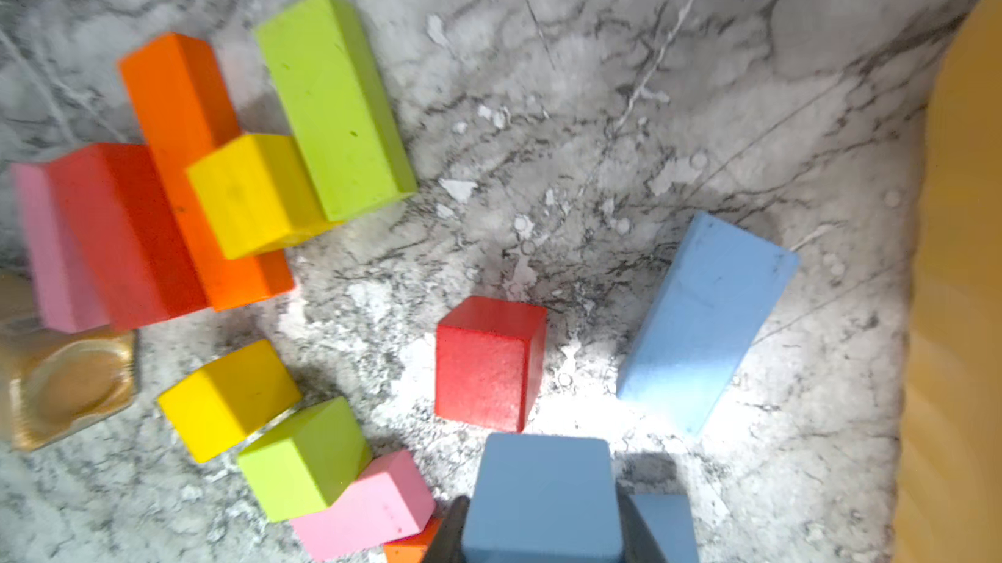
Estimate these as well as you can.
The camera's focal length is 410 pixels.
In the wrist camera image, does the blue bar need to be moved right or left to be at the red cube located at [488, 364]?
(1) right (2) left
2
Is the width of the blue bar under 7 cm?
(1) No (2) Yes
2
